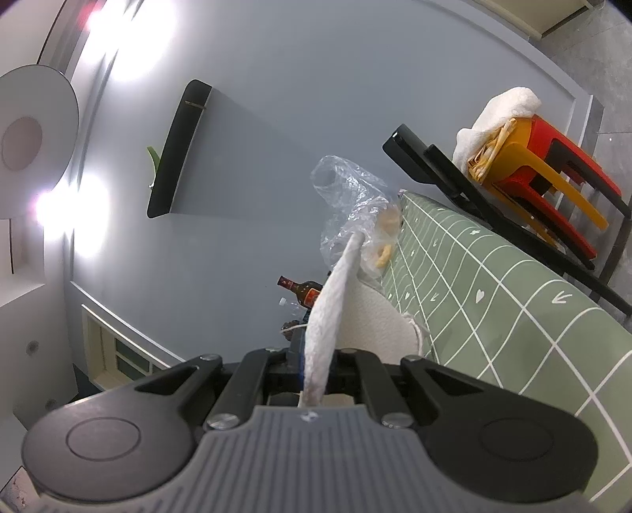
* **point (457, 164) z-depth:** 792 mm
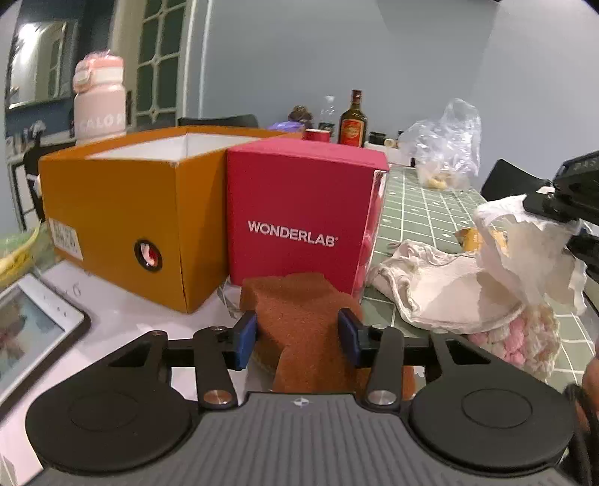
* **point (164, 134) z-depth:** 374 mm
